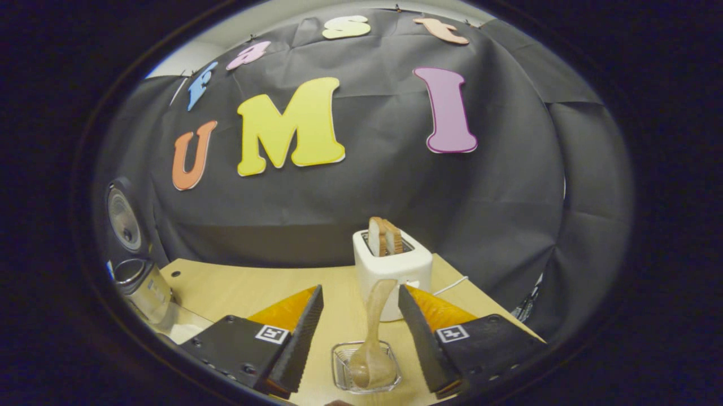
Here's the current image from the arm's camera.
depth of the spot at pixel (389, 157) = 42.7 cm
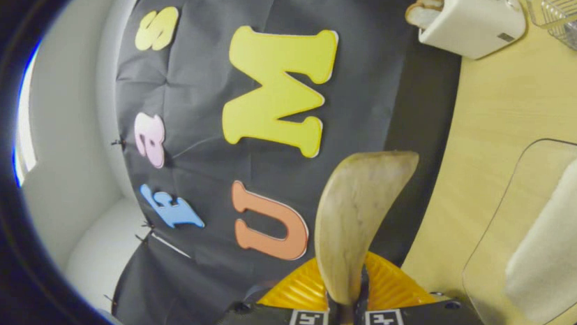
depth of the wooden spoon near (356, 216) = 8.3 cm
